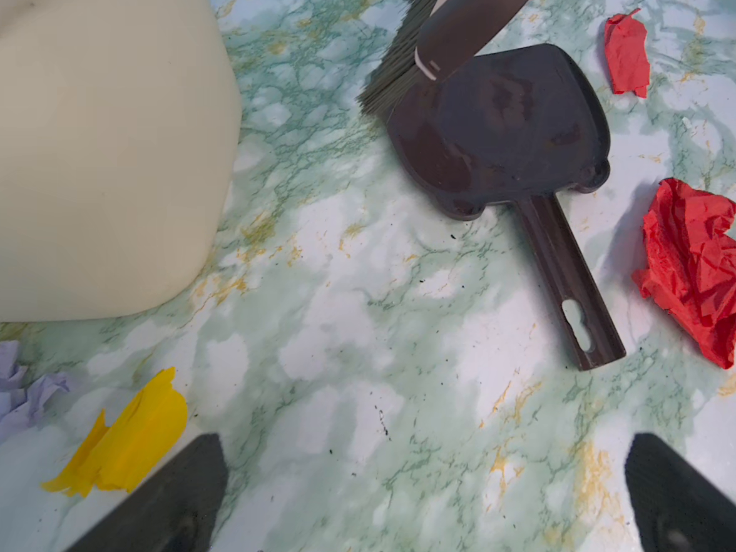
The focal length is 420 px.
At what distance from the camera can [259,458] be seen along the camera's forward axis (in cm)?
23.6

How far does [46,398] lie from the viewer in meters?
0.244

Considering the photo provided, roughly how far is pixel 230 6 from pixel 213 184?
0.662ft

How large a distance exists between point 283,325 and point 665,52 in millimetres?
378

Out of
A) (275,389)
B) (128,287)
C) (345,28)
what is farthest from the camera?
(345,28)

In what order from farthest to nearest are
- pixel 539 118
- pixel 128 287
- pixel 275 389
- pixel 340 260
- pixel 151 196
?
pixel 539 118, pixel 340 260, pixel 275 389, pixel 128 287, pixel 151 196

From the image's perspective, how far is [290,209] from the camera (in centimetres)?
28.7

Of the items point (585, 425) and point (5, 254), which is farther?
point (585, 425)

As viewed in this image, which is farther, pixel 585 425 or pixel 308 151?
pixel 308 151

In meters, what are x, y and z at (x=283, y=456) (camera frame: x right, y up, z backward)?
(-0.040, -0.083, -0.235)

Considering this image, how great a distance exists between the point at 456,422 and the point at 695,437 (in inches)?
5.11

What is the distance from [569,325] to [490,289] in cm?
4.9

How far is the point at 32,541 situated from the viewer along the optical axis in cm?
23.2

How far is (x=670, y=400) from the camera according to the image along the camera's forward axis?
8.94 inches

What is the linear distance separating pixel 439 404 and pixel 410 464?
3.1 centimetres

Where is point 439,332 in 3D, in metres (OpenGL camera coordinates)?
(0.044, -0.029, -0.251)

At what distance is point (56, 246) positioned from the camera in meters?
0.180

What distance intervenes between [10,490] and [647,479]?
27.8 cm

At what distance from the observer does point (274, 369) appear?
0.823 ft

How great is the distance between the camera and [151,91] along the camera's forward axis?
18.4 cm

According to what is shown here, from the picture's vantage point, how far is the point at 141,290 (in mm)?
234

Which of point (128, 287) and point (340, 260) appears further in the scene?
point (340, 260)

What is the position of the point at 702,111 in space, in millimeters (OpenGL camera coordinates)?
(271, 123, -294)
